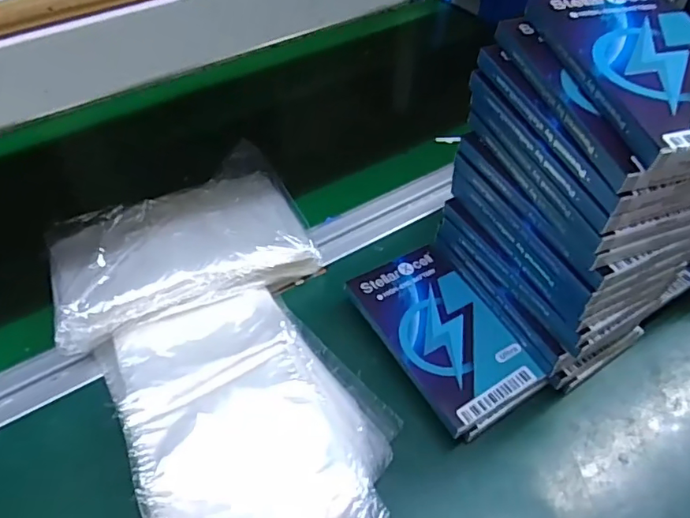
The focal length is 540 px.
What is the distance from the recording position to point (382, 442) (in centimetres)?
32.7

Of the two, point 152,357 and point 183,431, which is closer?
point 183,431

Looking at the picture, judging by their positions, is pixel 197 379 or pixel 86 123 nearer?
pixel 197 379

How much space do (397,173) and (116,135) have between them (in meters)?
0.301

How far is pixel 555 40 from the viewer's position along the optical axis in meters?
0.284

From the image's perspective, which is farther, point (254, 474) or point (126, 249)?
point (126, 249)

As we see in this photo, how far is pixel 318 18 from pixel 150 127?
13.02 inches

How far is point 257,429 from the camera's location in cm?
33.2

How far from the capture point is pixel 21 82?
0.267 meters

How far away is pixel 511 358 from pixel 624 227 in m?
0.130

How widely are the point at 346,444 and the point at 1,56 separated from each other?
27.4 centimetres

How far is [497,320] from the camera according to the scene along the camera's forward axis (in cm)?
37.4

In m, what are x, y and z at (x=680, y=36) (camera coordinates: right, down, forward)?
(0.175, -0.116, 0.273)

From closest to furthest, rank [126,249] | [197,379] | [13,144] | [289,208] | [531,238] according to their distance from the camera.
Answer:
[531,238] → [197,379] → [126,249] → [289,208] → [13,144]

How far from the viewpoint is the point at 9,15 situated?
0.253 m

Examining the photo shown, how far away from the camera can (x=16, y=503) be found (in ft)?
1.153

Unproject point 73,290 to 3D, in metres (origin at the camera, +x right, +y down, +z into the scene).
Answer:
(-0.183, 0.021, 0.368)

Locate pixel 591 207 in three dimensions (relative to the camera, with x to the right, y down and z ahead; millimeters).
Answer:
(121, -25, 258)

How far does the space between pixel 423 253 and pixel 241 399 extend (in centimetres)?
17.3

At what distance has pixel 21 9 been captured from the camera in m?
0.254

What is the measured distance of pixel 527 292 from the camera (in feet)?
1.106

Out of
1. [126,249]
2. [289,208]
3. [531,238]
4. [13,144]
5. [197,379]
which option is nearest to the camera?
[531,238]

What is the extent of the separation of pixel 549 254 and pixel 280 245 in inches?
7.89
